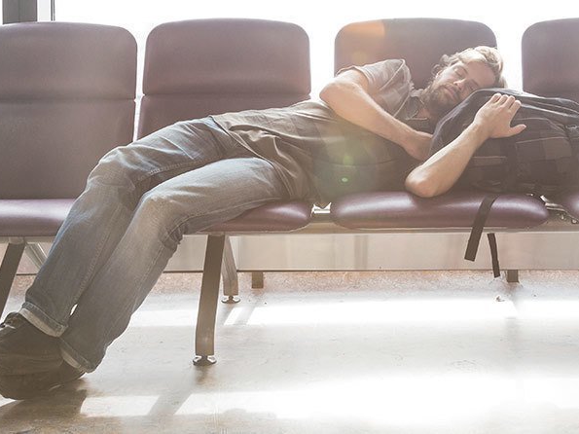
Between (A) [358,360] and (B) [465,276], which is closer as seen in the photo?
(A) [358,360]

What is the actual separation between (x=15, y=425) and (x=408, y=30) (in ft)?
5.06

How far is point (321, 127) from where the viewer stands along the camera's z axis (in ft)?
6.00

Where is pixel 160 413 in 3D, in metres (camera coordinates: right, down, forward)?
(-0.24, 0.36, 1.36)

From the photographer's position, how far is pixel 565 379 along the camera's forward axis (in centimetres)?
146

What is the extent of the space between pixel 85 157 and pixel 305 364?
3.37ft

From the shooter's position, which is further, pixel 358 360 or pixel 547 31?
pixel 547 31

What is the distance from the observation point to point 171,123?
2268mm

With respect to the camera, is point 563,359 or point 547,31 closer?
point 563,359

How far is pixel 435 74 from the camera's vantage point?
208 centimetres

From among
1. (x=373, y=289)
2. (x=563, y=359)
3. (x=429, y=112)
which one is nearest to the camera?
(x=563, y=359)

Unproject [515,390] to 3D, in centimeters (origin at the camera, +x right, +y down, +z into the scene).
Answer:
(45, 34, 141)

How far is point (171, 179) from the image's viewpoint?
1.53 m

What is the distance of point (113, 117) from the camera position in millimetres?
2292

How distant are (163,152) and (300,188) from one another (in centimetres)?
33

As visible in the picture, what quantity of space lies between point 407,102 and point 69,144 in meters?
1.02

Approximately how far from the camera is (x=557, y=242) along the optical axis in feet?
8.25

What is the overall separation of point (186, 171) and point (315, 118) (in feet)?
1.24

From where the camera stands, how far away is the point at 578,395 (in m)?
1.37

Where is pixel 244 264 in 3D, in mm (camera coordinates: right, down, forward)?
(-157, 167, 2599)

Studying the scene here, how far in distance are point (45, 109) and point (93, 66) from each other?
20 centimetres

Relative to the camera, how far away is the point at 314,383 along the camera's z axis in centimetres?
150

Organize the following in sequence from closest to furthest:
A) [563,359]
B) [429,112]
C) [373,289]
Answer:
[563,359] < [429,112] < [373,289]
